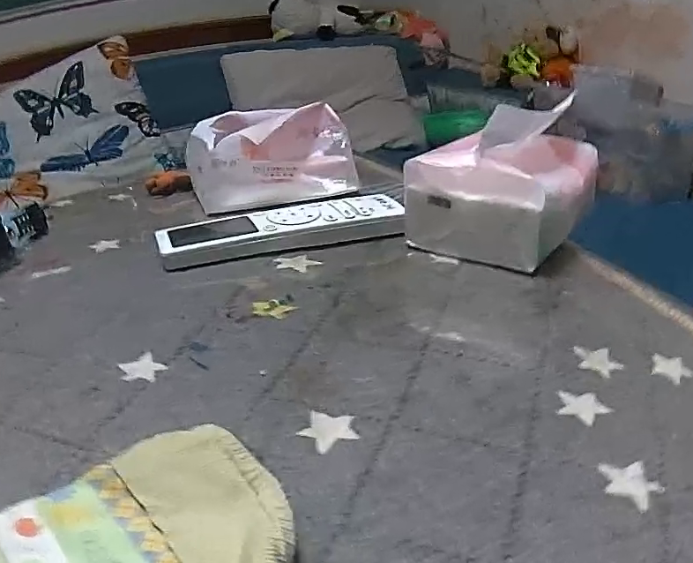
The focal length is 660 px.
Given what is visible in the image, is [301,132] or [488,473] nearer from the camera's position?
[488,473]

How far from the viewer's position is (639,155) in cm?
151.3

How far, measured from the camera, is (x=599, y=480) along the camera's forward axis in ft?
0.684

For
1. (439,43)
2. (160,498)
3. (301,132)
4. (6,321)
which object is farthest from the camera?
(439,43)

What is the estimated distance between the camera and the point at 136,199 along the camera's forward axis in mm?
539

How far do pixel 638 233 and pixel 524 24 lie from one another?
3.361ft

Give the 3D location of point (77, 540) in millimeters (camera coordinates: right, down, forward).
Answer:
(-81, 76, 174)

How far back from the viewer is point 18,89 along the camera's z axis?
1.711 m

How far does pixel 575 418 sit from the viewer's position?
0.794ft

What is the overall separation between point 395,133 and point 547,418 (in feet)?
6.247

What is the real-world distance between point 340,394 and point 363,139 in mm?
1843

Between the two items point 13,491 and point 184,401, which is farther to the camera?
point 184,401

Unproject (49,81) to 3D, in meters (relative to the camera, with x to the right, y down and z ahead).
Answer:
(-0.836, -0.630, 1.744)

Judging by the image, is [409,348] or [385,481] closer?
[385,481]

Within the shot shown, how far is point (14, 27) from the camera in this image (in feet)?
7.260

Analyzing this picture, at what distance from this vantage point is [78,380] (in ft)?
0.895

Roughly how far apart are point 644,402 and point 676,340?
0.066 m

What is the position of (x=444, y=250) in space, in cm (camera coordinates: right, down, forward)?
(5.8, -2.0, 39.0)

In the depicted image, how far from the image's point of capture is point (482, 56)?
228.3 centimetres

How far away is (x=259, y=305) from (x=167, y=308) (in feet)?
0.162

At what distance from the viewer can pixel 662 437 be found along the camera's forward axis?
0.754ft

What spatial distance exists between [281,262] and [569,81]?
5.347ft

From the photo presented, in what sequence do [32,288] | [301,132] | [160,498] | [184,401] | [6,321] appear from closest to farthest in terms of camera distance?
1. [160,498]
2. [184,401]
3. [6,321]
4. [32,288]
5. [301,132]
